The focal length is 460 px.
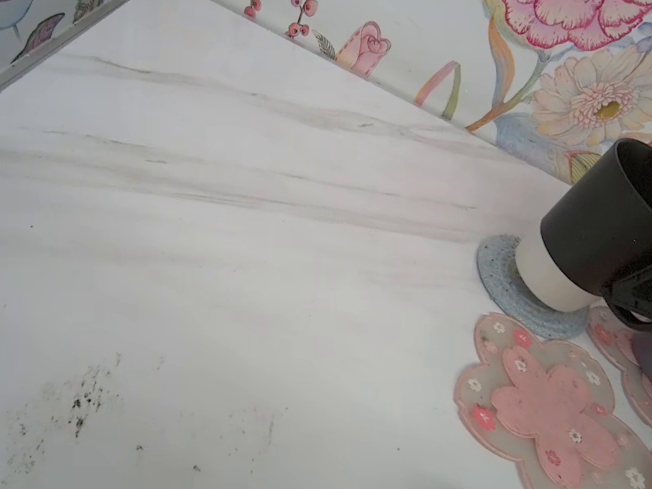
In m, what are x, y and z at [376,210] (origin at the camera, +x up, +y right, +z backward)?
(0.025, 0.041, -0.417)

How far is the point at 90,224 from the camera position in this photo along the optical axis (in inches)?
11.67

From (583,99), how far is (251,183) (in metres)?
0.414

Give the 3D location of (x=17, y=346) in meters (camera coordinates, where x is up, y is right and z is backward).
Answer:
(-0.051, -0.167, -0.232)

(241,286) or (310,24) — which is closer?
(241,286)

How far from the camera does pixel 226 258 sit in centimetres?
32.3

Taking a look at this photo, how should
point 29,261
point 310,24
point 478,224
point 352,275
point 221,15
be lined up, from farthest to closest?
point 310,24 → point 221,15 → point 478,224 → point 352,275 → point 29,261

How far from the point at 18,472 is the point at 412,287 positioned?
285mm

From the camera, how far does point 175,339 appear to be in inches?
10.58

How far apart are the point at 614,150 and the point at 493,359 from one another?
15.7cm

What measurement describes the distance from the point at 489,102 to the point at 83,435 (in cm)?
55.0

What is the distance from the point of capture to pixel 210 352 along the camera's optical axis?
27.2 centimetres

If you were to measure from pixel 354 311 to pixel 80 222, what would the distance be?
0.195 m

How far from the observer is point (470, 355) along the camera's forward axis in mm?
351

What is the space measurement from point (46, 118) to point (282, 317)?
22.7cm

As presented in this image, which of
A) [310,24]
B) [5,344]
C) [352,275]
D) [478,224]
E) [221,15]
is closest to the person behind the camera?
[5,344]

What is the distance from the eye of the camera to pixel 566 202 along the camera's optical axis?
1.198 ft

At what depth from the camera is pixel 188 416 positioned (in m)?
0.243

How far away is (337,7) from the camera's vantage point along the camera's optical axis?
568 millimetres

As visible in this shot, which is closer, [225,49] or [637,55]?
[225,49]

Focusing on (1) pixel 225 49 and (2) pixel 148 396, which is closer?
(2) pixel 148 396

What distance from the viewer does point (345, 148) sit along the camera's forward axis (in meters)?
0.459

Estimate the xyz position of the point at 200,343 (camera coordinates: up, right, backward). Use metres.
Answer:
(-0.057, -0.078, -0.274)
